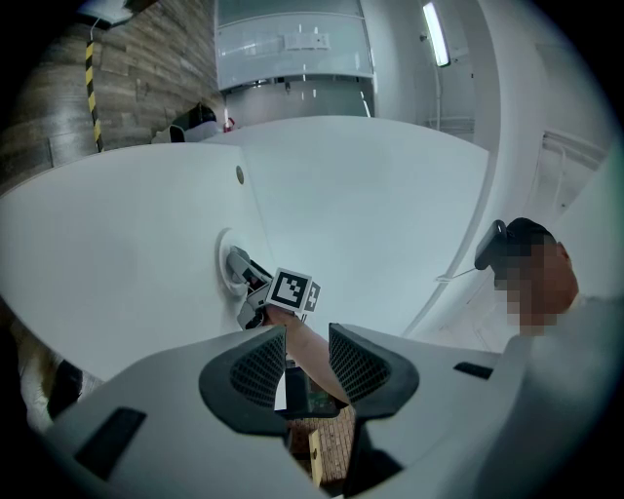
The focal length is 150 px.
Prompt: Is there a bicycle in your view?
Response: No, there isn't.

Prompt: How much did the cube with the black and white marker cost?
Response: Can't tell from the photo.

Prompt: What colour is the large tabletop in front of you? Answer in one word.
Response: White

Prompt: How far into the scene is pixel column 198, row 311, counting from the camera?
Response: Around 18.8 cm

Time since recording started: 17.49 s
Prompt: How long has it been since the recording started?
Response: It has been 17.49 seconds since the recording started.

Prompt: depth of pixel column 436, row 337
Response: Around 175.1 cm

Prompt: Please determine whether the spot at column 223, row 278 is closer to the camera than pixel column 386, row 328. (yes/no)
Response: Yes

